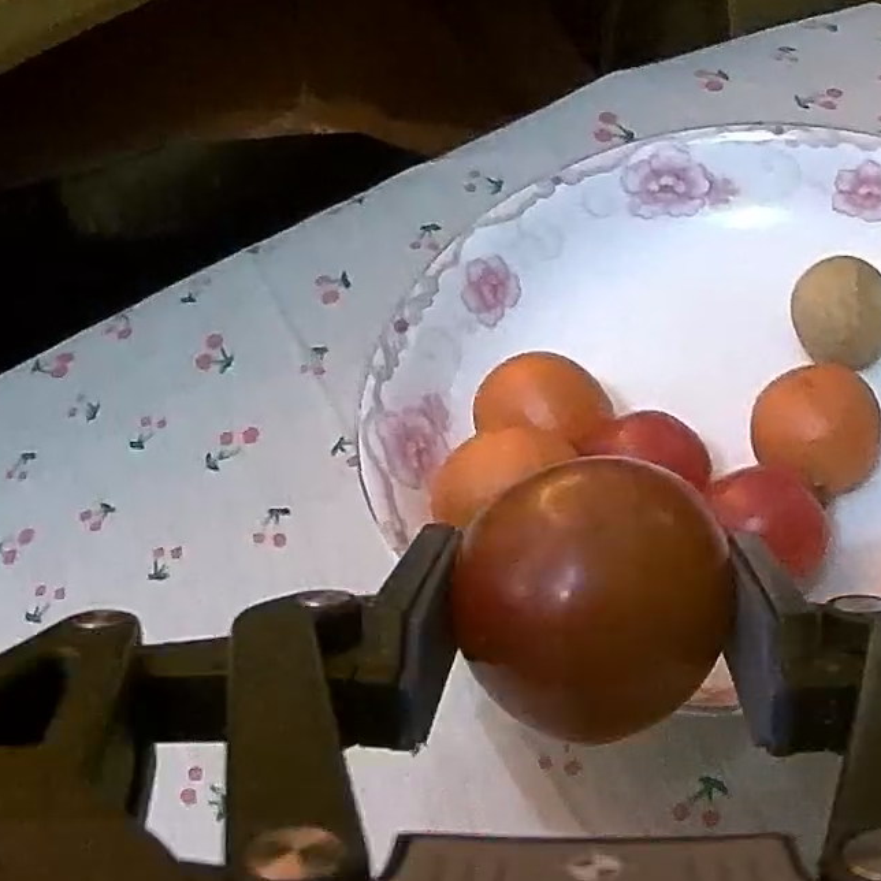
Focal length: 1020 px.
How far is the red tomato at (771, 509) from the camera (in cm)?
21.4
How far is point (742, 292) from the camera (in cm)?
28.0
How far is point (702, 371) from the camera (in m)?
0.264
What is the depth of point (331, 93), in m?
0.367
